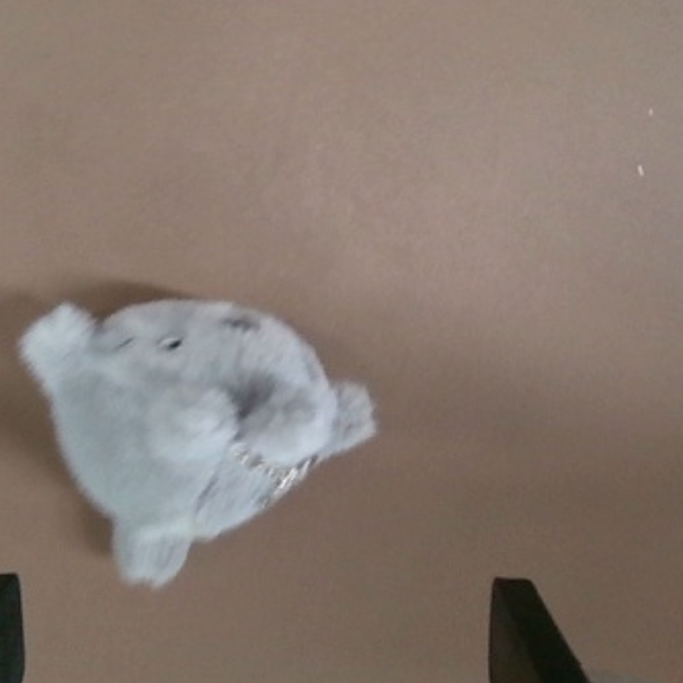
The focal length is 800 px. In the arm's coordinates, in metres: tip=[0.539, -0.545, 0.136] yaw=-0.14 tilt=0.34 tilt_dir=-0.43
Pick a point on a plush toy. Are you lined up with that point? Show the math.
Plush toy: at (197, 407)
Spot straight below the gripper: (192, 496)
Gap right in the image ≈ 0.003 m
Gap up in the image ≈ 0.027 m
Image right, in the arm's axes = (cos(yaw), sin(yaw)) = (cos(-0.14), sin(-0.14)) = (0.990, -0.140)
Image up, in the arm's axes = (-sin(yaw), cos(yaw)) = (0.140, 0.990)
Move = gap right × image right + gap up × image up = 0.003 × (0.990, -0.140) + 0.027 × (0.140, 0.990) = (0.007, 0.026) m
New position = tip + move = (0.539, -0.545) + (0.007, 0.026) = (0.546, -0.519) m
Distance to move = √(0.007² + 0.026²) = 0.027 m
Lined up (within 0.02 m)? 0.027 ≥ 0.02, so no
